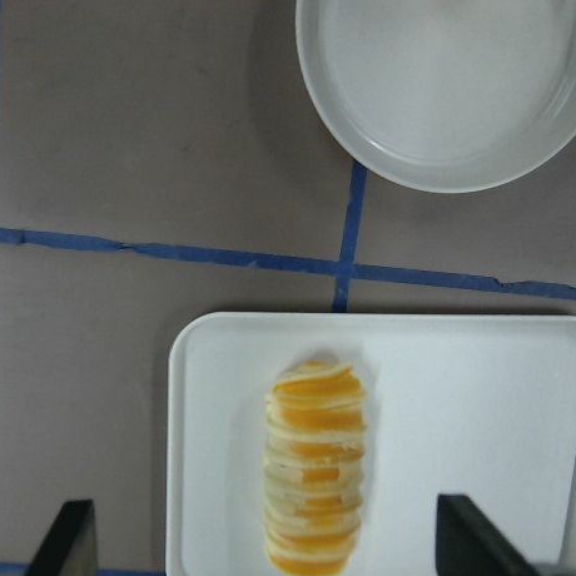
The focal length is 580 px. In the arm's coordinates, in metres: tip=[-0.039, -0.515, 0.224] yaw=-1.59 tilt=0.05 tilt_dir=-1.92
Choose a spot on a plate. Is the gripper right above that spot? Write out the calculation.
Plate: pixel (487, 407)
Where the gripper would land: (222, 344)
Gap right in the image ≈ 0.184 m
Gap up in the image ≈ -0.051 m
Image right, in the arm's axes = (cos(yaw), sin(yaw)) = (cos(-1.59), sin(-1.59)) = (-0.019, -1.000)
Image up, in the arm's axes = (-sin(yaw), cos(yaw)) = (1.000, -0.019)
Move = gap right × image right + gap up × image up = 0.184 × (-0.019, -1.000) + (-0.051) × (1.000, -0.019) = (-0.054, -0.183) m
Goal = tip + move = (-0.039, -0.515) + (-0.054, -0.183) = (-0.093, -0.698) m
Length of the move = √((-0.054)² + (-0.183)²) = 0.191 m
Lined up (within 0.02 m)? 0.191 ≥ 0.02, so no
